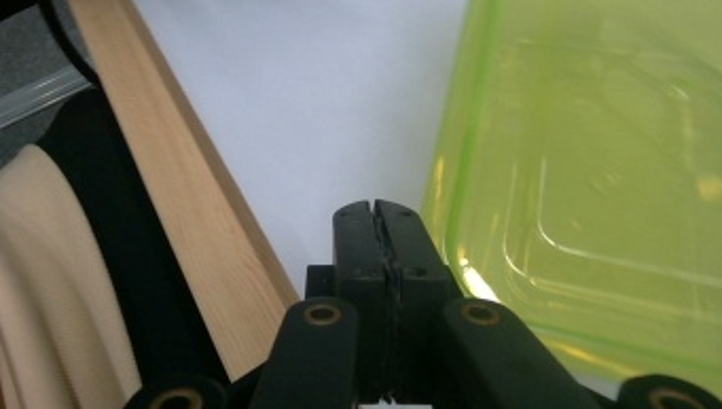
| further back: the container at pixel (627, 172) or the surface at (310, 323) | container at pixel (627, 172) |
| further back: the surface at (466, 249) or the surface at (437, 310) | surface at (466, 249) |
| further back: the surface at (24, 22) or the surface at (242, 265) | surface at (24, 22) |
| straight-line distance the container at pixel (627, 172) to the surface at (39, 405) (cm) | 26 |
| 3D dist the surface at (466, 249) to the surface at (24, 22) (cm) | 152 |
